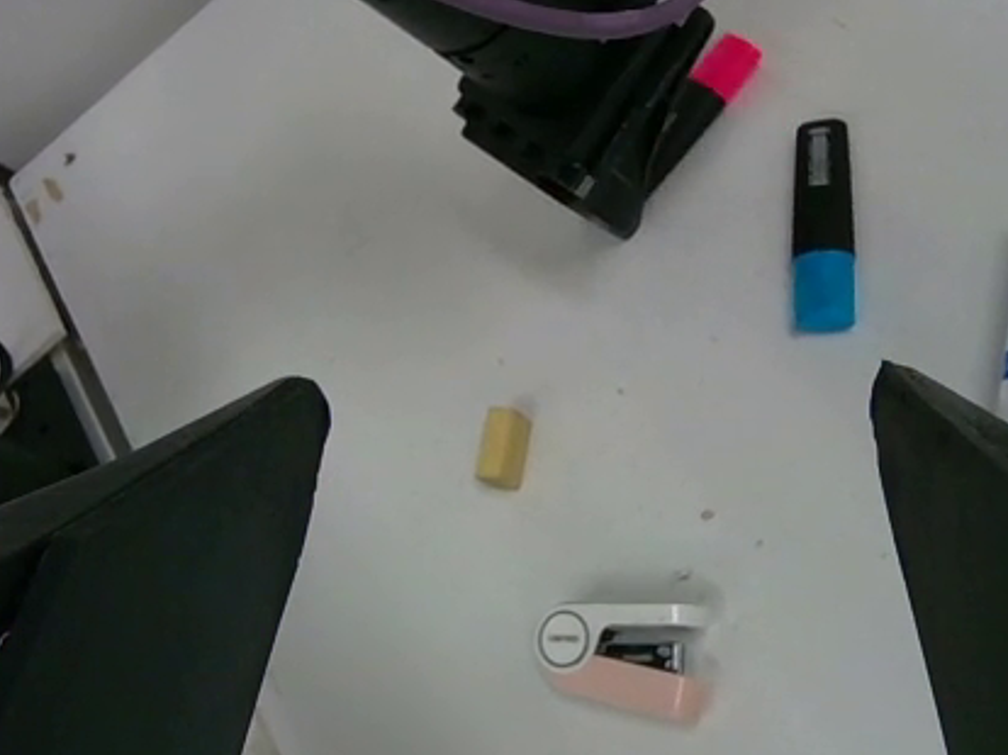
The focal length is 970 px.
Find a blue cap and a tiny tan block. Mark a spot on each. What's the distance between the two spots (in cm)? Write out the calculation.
Blue cap: at (824, 273), depth ≈ 40.9 cm
Tiny tan block: at (505, 446), depth ≈ 41.9 cm
Offset in the image plane ≈ 15.6 cm
Depth offset = 41.9 − 40.9 = 1.0 cm
Straight-line distance = √(offset in the image plane² + depth offset²) = √(15.6² + 1.0²) = 15.6 cm
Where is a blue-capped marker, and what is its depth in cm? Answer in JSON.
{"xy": [824, 166], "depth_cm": 43.5}
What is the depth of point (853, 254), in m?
0.414
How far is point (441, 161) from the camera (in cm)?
53.5
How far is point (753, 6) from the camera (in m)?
0.511
